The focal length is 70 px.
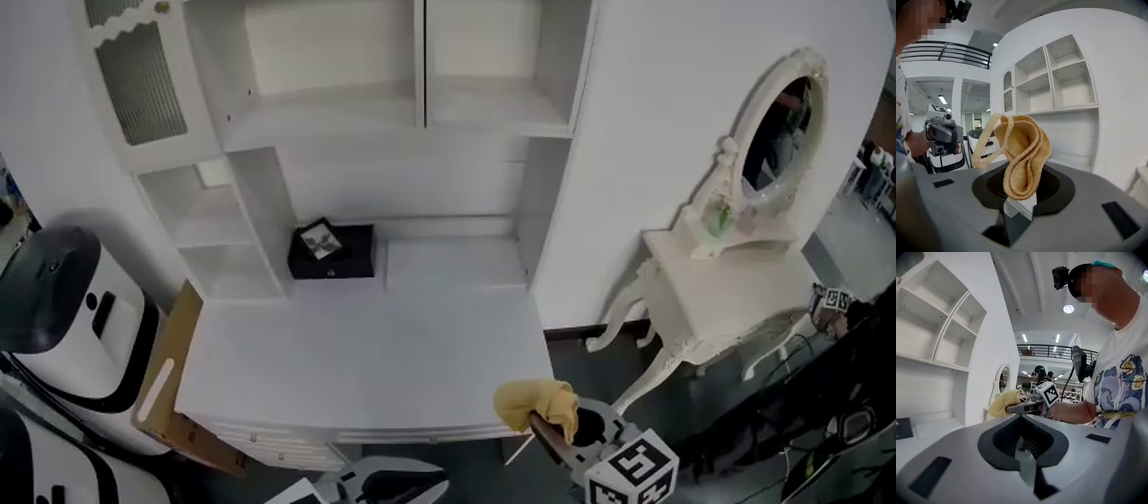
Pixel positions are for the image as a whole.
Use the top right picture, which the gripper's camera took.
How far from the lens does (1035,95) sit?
87.5cm

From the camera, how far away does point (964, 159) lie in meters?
0.98

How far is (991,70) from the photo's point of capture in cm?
178.6

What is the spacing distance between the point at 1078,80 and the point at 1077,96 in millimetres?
147

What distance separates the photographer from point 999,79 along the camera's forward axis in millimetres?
1455

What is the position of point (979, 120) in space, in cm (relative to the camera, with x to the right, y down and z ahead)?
(-292.5, -34.6, 479.9)

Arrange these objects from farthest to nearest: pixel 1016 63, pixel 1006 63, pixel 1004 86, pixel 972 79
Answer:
pixel 972 79
pixel 1006 63
pixel 1004 86
pixel 1016 63

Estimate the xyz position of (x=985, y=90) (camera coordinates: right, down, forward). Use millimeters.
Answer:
(-1320, -1267, 2403)

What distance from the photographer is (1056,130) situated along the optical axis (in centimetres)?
74.6

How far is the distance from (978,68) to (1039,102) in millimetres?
2075

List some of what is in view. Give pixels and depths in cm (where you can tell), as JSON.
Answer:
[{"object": "shelves", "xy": [1057, 79], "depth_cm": 54.1}, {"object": "cloth", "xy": [1022, 152]}]

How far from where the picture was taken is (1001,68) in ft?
4.60

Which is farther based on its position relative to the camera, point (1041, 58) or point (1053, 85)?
point (1041, 58)

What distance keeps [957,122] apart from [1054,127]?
1937 millimetres

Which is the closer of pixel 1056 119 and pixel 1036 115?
pixel 1056 119

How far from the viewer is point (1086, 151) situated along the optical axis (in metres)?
0.54

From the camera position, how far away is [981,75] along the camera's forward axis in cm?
166.8

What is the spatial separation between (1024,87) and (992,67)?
5.985 feet
